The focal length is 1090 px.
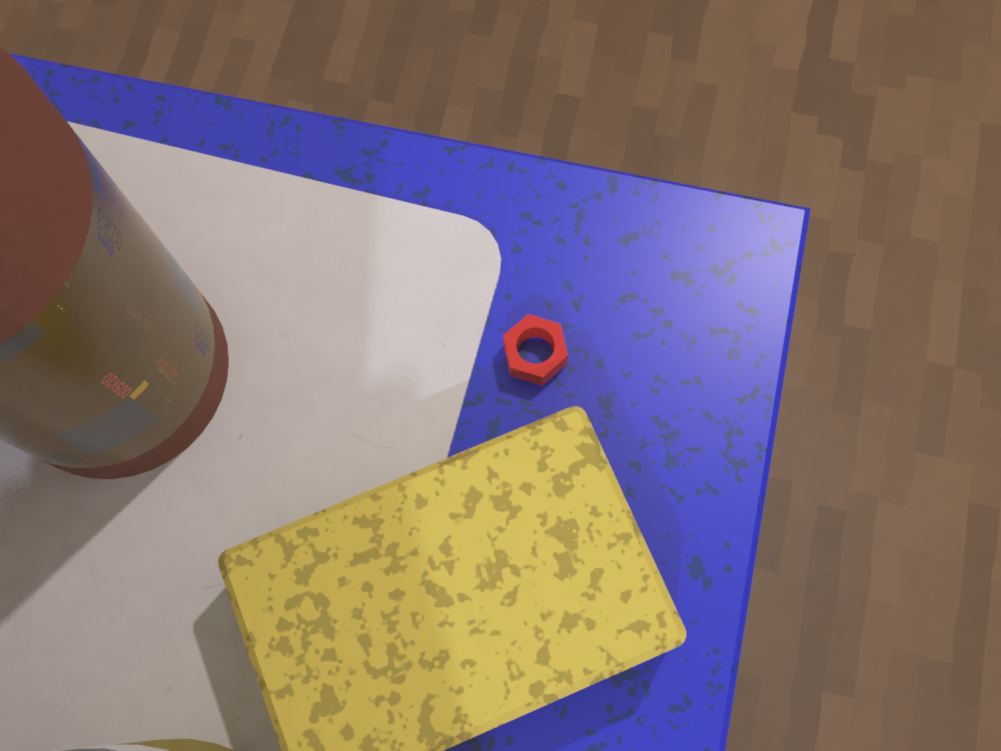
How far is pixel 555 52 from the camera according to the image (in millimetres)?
1168

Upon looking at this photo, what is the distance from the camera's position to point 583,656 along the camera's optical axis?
253 mm

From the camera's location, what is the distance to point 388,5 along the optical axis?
3.900 feet

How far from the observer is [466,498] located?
0.26 metres

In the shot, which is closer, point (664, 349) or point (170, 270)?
point (170, 270)

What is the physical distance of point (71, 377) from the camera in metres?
0.22

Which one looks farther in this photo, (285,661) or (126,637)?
(126,637)

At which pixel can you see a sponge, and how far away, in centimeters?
[452,596], 25.7 centimeters

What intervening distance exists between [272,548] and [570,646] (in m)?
0.07

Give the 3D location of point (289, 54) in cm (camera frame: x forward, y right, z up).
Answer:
(117.3, -22.7, 34.6)

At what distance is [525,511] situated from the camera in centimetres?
26.3

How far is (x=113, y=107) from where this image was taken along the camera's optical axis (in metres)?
0.33

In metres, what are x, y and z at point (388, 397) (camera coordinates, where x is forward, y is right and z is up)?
(0.298, -0.031, -0.006)

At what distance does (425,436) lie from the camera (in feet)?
0.97

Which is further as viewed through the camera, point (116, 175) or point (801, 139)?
point (801, 139)

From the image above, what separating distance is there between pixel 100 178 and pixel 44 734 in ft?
0.48

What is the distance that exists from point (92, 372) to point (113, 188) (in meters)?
0.04

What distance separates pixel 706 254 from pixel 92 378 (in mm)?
170
